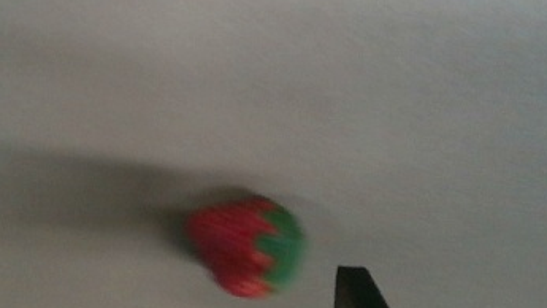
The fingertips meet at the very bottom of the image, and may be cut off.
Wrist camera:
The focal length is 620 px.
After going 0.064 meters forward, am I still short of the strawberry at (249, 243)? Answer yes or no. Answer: no
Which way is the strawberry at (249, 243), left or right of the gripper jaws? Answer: right
